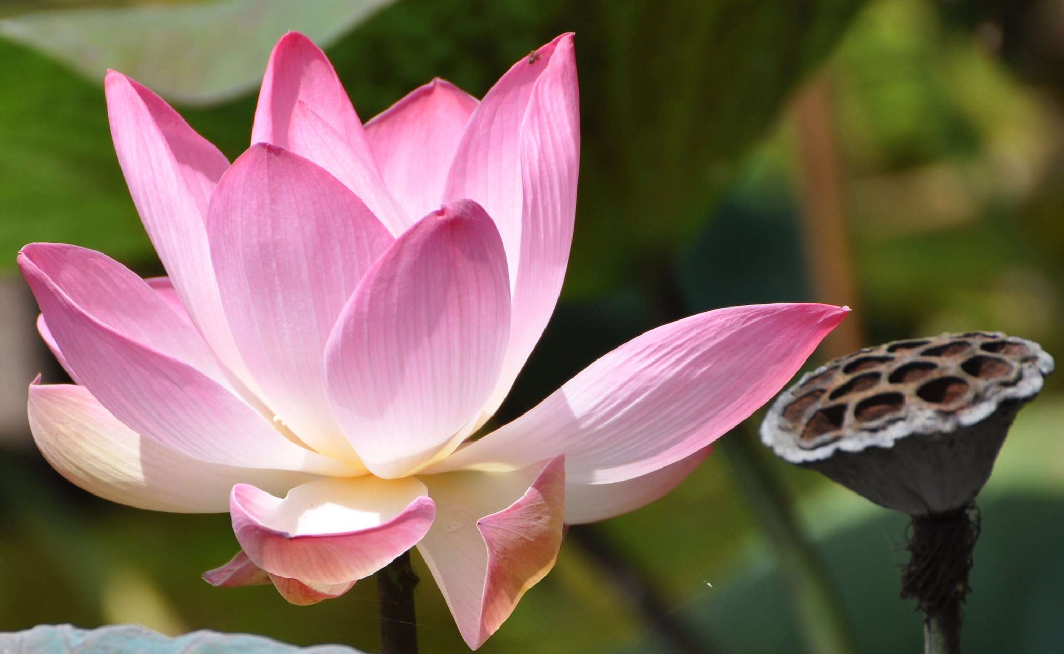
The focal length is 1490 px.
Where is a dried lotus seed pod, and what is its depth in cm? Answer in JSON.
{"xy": [910, 417], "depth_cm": 34.3}
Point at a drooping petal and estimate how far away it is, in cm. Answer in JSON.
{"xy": [660, 394], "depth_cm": 40.5}
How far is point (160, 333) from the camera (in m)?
0.43
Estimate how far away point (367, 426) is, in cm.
40.1
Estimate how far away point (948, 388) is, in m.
0.35
